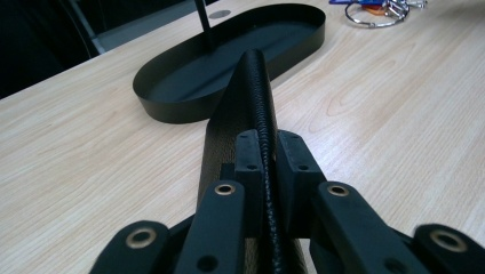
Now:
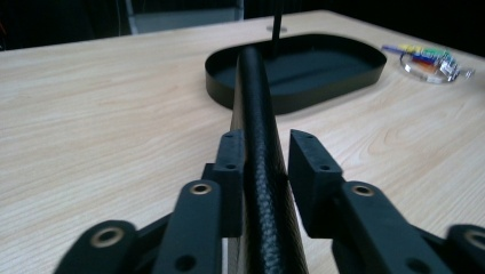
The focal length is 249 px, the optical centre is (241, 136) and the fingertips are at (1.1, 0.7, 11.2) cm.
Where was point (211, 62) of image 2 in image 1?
[144, 76]
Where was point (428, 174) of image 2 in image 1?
[372, 138]
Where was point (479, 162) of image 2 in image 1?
[428, 109]
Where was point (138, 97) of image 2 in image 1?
[77, 135]
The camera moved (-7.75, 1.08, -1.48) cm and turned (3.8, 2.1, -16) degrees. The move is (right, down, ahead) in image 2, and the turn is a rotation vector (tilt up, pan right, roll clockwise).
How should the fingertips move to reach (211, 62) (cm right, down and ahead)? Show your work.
In image 1: (144, 76)
Lens distortion: small
Corrected for the turn = (144, 76) rotated by (-3.8, -2.1, 16) degrees = (153, 67)
Parallax in x = 153 - 211 = -58 px
Pixels from centre = 153 - 241 = -88 px
Depth = (focal length * move right - pixels from centre * move ahead) / parallax = (249 * (-7.75) - (-88) * (-1.48)) / (-58) = (-1929.75 - 130.24) / (-58) = -2059.99 / (-58) = 35.5 cm
Right of the camera ≈ -4.4 cm
Down from the camera ≈ -10.7 cm
From the fingertips = (right, down, depth) - fingertips = (-4.4, -10.7, 35.5) - (1.1, 0.7, 11.2) = (-5.5, -11.4, 24.3) cm
Would closing now pinch that exact spot? no
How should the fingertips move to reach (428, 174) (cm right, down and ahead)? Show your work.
In image 1: (372, 138)
Lens distortion: small
Corrected for the turn = (372, 138) rotated by (-3.8, -2.1, 16) degrees = (354, 189)
Parallax in x = 354 - 428 = -74 px
Pixels from centre = 354 - 241 = 113 px
Depth = (focal length * move right - pixels from centre * move ahead) / parallax = (249 * (-7.75) - 113 * (-1.48)) / (-74) = (-1929.75 - (-167.24)) / (-74) = -1762.51 / (-74) = 23.8 cm
Right of the camera ≈ 18.1 cm
Down from the camera ≈ 3.6 cm
From the fingertips = (right, down, depth) - fingertips = (18.1, 3.6, 23.8) - (1.1, 0.7, 11.2) = (17.0, 2.9, 12.6) cm
Would closing now pinch that exact spot? no
